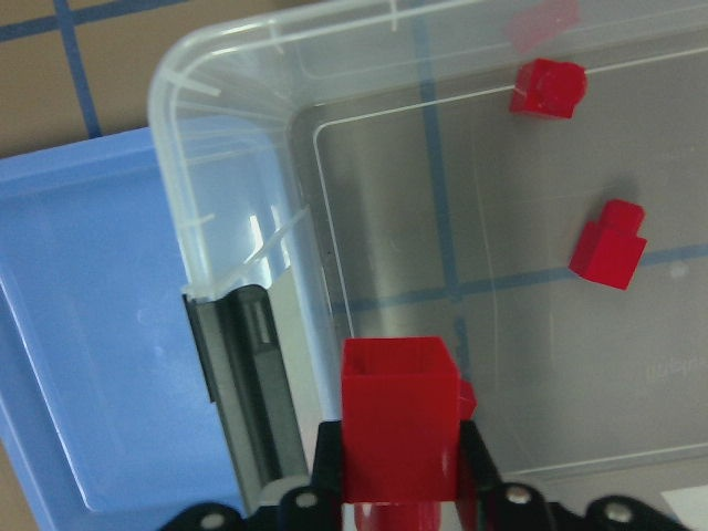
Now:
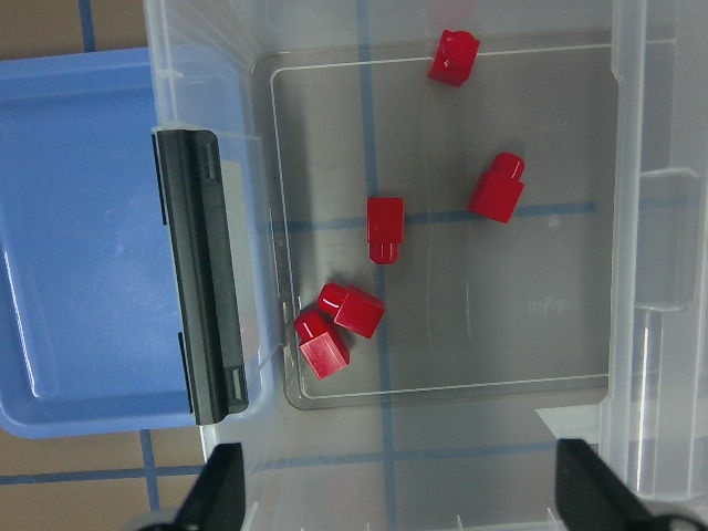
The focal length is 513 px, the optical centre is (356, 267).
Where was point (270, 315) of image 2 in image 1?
[339, 412]
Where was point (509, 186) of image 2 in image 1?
[627, 245]
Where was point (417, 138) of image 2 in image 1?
[501, 189]
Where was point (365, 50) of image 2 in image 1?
[428, 86]
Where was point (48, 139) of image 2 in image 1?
[59, 235]
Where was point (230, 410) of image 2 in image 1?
out of view
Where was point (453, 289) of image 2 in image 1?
[554, 361]
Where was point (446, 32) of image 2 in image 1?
[539, 63]
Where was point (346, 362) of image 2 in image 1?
hidden
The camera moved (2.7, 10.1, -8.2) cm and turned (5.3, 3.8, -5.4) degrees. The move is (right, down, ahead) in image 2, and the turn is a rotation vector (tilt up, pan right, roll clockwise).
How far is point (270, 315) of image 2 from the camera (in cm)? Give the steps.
Same point in image 1: (339, 412)
Lens distortion: small
Corrected for the turn = (339, 412) rotated by (-5.3, -3.8, 5.4) degrees = (287, 462)
Parallax in y = 462 − 315 = 147 px
Pixels from centre = 462 − 267 = 195 px
Depth = (focal length × move down − pixels from centre × move ahead) ÷ parallax = (513 × 10.1 − 195 × (-8.2)) ÷ 147 = (5181.3 − (-1599)) ÷ 147 = 6780.3 ÷ 147 = 46.1 cm
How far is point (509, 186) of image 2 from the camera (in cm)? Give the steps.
Same point in image 1: (627, 245)
Lens distortion: small
Corrected for the turn = (627, 245) rotated by (-5.3, -3.8, 5.4) degrees = (584, 316)
Parallax in y = 316 − 186 = 130 px
Pixels from centre = 316 − 267 = 49 px
Depth = (focal length × move down − pixels from centre × move ahead) ÷ parallax = (513 × 10.1 − 49 × (-8.2)) ÷ 130 = (5181.3 − (-401.8)) ÷ 130 = 5583.1 ÷ 130 = 42.9 cm
